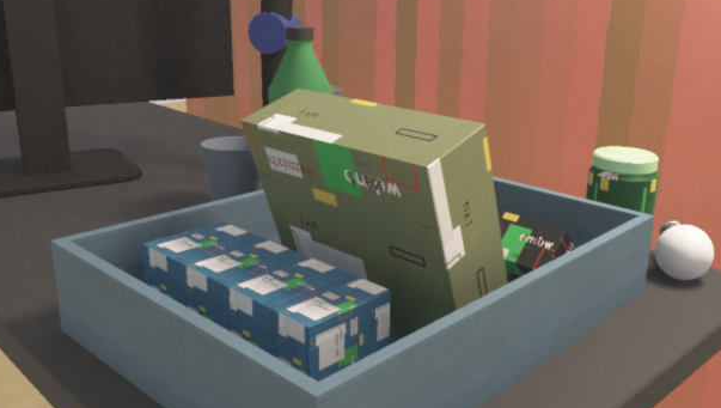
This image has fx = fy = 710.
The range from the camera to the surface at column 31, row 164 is 96 centimeters.
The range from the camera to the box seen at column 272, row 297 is 46 centimeters.
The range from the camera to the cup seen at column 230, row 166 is 83 centimeters.
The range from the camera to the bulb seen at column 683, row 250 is 65 centimeters.
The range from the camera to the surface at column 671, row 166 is 108 centimeters.
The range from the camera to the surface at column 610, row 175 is 70 centimeters.
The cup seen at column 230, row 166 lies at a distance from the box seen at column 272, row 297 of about 39 centimeters.
